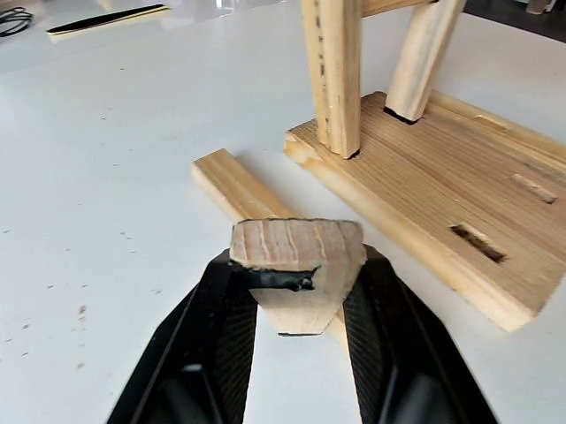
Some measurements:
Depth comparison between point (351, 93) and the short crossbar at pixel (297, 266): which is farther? Point (351, 93).
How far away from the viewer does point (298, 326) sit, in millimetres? 107 millimetres.
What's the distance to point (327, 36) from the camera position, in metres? 0.165 metres.
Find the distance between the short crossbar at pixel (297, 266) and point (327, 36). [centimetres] 16.3 centimetres.
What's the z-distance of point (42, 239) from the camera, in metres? 0.198 metres.
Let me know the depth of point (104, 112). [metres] 0.307 metres.
